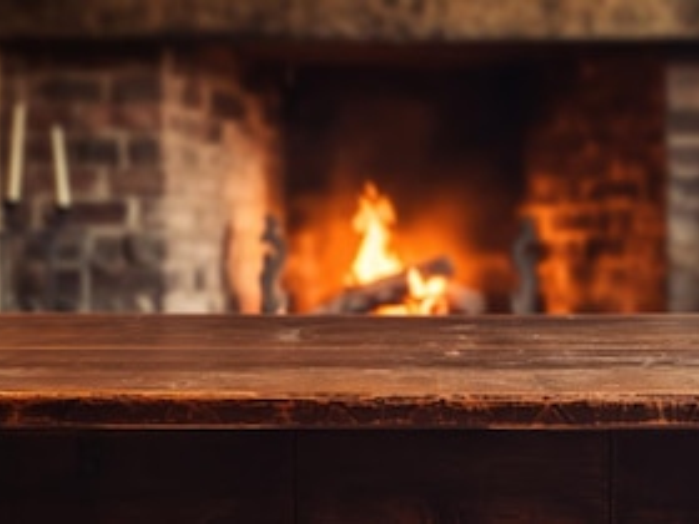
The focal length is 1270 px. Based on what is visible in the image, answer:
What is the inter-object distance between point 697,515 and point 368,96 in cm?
368

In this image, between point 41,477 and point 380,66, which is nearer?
point 41,477

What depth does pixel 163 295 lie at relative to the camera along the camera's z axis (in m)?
4.15

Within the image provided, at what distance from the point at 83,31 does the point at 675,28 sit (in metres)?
1.85

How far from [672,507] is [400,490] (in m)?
0.26

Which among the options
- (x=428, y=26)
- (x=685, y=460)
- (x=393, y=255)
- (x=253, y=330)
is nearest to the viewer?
(x=685, y=460)

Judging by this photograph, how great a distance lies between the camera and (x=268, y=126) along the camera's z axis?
15.4ft

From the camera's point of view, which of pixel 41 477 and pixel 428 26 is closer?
pixel 41 477

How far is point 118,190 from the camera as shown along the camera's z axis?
4.16 m

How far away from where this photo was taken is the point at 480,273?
481 cm

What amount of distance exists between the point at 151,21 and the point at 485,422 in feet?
10.5

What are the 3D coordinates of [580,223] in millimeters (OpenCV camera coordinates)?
(831, -139, 4538)

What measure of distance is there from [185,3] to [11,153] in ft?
2.42

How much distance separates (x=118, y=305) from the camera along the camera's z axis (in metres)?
4.15

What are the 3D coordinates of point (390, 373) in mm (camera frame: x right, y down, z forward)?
(37, 101, 1152)

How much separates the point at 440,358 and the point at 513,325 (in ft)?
1.35

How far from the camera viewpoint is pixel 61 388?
107 centimetres

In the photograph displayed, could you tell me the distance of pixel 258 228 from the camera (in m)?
4.69

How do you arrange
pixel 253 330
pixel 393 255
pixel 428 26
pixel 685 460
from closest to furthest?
pixel 685 460 → pixel 253 330 → pixel 428 26 → pixel 393 255

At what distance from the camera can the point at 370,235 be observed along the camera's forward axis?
4.73m

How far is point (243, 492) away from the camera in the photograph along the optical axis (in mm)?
1232

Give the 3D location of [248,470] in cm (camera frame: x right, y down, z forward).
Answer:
(-10, 20, 123)
